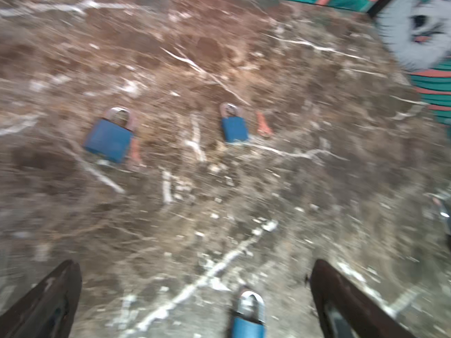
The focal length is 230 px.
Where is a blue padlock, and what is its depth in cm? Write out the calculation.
Location: (110, 137)
Opposite edges: (96, 123), (131, 141)
Span in the image = √((131 - 96)² + (141 - 123)²) = 39 px
True span ≈ 4.6 cm
Depth = focal length × true span / span in the image = 230 × 4.6 / 39 = 27.1 cm
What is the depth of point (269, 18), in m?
0.521
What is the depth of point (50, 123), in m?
0.282
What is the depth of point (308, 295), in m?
0.289
